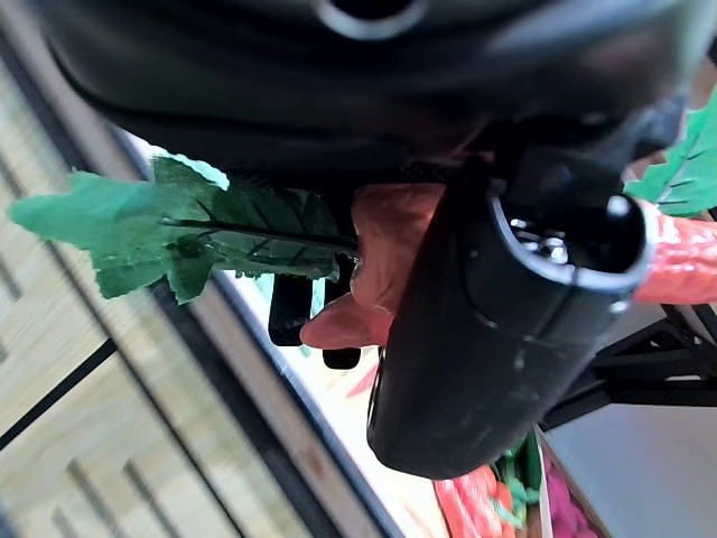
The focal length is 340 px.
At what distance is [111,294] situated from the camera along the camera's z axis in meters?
0.101

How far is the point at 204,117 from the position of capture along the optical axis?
0.166 ft

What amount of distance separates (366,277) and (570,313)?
4.7 centimetres

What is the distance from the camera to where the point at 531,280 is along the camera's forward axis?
0.154ft

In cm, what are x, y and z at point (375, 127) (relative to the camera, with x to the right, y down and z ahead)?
(0.0, -2.3, 5.1)

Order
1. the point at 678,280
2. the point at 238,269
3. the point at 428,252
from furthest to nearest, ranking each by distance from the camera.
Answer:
the point at 238,269 → the point at 678,280 → the point at 428,252

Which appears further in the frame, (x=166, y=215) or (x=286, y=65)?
(x=166, y=215)

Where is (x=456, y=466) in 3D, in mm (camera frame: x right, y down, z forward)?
(18, 43, 78)

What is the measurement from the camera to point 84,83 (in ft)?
0.156

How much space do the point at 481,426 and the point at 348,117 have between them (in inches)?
2.39

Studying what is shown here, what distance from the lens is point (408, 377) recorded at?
0.225ft

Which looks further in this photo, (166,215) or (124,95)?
(166,215)

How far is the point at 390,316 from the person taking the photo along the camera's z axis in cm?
9.1

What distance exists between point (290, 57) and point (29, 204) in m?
0.092

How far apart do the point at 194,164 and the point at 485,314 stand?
0.085m

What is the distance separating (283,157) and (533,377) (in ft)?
0.188

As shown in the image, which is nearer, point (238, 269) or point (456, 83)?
point (456, 83)

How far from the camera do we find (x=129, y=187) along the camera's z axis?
0.092 meters

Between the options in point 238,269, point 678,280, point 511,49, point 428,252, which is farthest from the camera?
point 238,269

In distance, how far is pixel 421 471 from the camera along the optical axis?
3.30 inches

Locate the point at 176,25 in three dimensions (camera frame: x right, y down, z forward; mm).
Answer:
(-22, -29, 38)

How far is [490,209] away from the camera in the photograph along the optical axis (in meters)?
0.049
